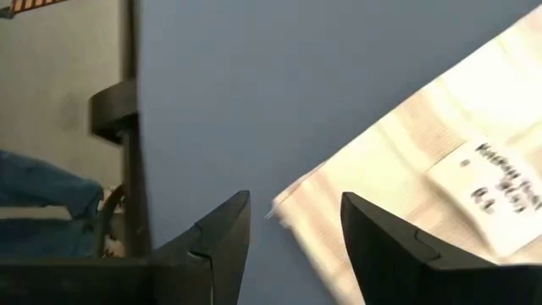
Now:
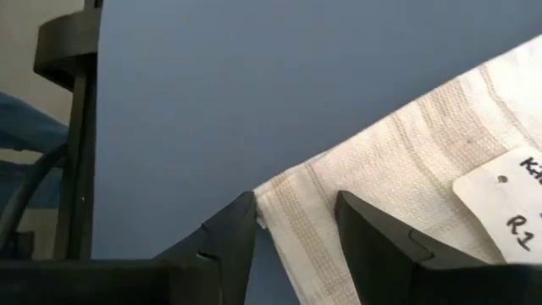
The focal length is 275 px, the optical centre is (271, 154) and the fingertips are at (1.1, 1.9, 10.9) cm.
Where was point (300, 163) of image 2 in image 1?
[310, 171]
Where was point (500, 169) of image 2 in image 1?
[462, 155]
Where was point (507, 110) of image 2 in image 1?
[462, 109]
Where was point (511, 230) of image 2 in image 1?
[474, 200]
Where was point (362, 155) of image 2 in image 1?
[357, 157]
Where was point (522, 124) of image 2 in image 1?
[475, 119]
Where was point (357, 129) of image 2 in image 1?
[352, 140]
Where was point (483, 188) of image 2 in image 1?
[451, 171]
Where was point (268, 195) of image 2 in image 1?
[287, 200]
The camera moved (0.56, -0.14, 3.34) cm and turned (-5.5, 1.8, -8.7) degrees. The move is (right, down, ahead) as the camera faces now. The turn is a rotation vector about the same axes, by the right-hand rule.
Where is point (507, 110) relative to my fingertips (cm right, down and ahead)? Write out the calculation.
Same point in image 1: (462, 109)
Lens distortion: small
Corrected for the turn = (462, 109) rotated by (5.5, -1.8, 8.7) degrees = (459, 112)
Disparity in x = 459 − 507 = -48 px
Pixels from centre = 459 − 271 = 188 px
Depth = (focal length × move right − pixels from centre × move ahead) ÷ disparity = (275 × 0.56 − 188 × 3.34) ÷ (-48) = (154 − 627.92) ÷ (-48) = -473.92 ÷ (-48) = 9.9 cm
Right of the camera = (x − centre x) × depth ÷ focal length = (507 − 271) × 9.9 ÷ 275 = 8.5 cm
Down from the camera = (y − centre y) × depth ÷ focal length = (110 − 154) × 9.9 ÷ 275 = -1.6 cm
From the fingertips = (right, down, depth) − fingertips = (8.5, -1.6, 9.9) − (1.1, 1.9, 10.9) = (7.4, -3.5, -1.0) cm
Between the fingers? no
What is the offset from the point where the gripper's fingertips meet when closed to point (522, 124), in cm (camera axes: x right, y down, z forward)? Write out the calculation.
Same point in image 1: (475, 119)
Lens distortion: small
Corrected for the turn = (475, 119) rotated by (5.5, -1.8, 8.7) degrees = (469, 124)
Disparity in x = 469 − 522 = -53 px
Pixels from centre = 469 − 271 = 198 px
Depth = (focal length × move right − pixels from centre × move ahead) ÷ disparity = (275 × 0.56 − 198 × 3.34) ÷ (-53) = (154 − 661.32) ÷ (-53) = -507.32 ÷ (-53) = 9.6 cm
Right of the camera ≈ 8.9 cm
Down from the camera ≈ -1.0 cm
From the fingertips = (right, down, depth) − fingertips = (8.9, -1.0, 9.6) − (1.1, 1.9, 10.9) = (7.8, -2.9, -1.3) cm
Between the fingers? no
